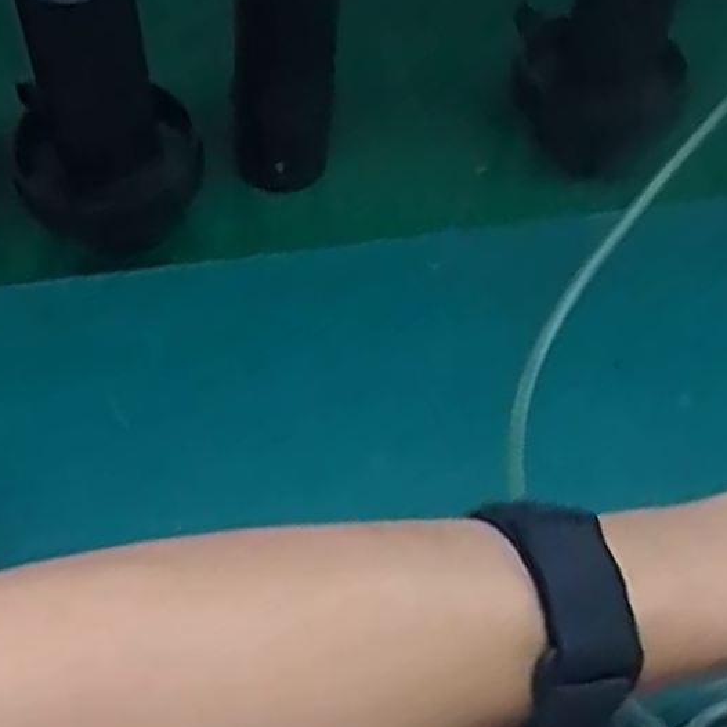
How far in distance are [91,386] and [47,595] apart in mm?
345

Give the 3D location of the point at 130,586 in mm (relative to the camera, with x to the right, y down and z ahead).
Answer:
(-50, 48, 231)

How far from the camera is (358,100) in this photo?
1051mm

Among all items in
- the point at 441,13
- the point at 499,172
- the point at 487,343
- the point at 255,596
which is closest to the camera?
the point at 255,596

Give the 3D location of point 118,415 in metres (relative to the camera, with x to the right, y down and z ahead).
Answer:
(-0.128, 0.027, 0.565)

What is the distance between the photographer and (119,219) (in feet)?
1.911

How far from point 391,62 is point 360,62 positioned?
0.046m

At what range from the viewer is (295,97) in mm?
585

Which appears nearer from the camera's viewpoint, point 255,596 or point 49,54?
point 255,596

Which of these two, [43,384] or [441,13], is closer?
[43,384]

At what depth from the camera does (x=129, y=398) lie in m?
0.563

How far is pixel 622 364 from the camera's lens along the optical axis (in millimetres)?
579

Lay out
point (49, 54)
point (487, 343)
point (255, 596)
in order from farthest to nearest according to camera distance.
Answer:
1. point (487, 343)
2. point (49, 54)
3. point (255, 596)

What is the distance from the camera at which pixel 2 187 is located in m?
0.596

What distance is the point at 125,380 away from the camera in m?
0.562

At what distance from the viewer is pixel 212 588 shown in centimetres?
23.5

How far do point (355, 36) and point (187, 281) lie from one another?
531mm

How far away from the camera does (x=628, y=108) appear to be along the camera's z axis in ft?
2.173

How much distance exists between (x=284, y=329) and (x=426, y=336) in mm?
78

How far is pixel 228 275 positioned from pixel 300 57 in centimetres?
11.9

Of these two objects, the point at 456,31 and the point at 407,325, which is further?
the point at 456,31

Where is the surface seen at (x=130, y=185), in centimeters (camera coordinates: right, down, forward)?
(-12.3, -9.4, 57.7)
